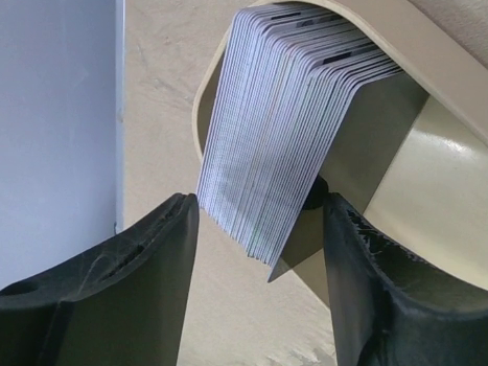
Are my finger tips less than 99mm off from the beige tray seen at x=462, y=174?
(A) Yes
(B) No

A

